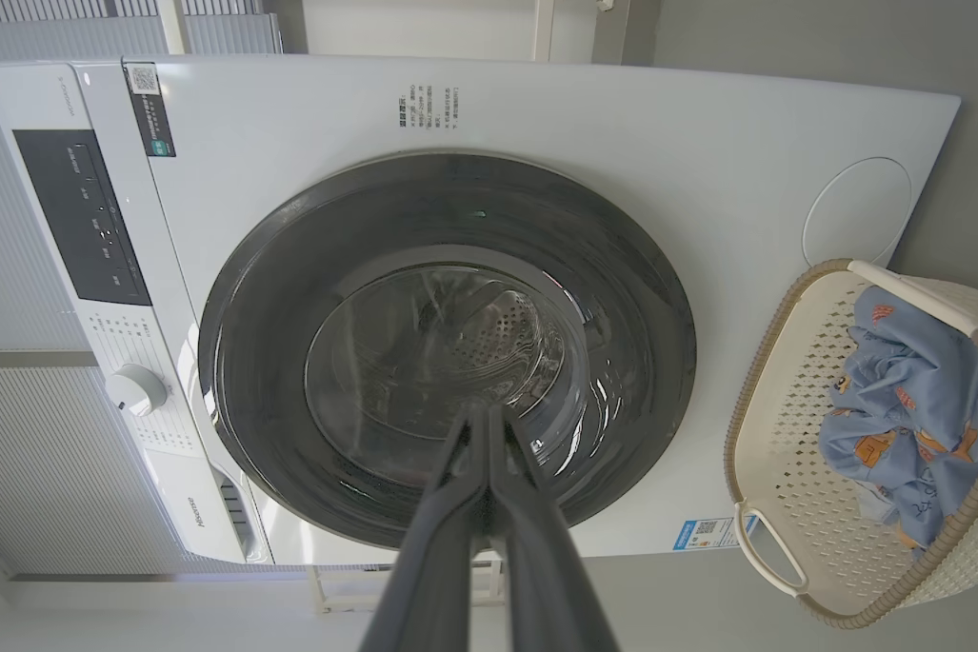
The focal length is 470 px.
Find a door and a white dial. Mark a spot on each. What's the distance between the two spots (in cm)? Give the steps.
Door: pixel (265, 283), depth ≈ 36.8 cm
White dial: pixel (136, 388), depth ≈ 44.8 cm
Gap in the image plane ≈ 18.5 cm
Depth gap = 44.8 - 36.8 = 8.0 cm
Straight-line distance = sqrt(gap in the image plane^2 + depth gap^2) = sqrt(18.5^2 + 8.0^2) = 20.2 cm
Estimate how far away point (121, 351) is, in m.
0.443
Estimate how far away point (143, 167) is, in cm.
35.5
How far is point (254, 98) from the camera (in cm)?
33.3
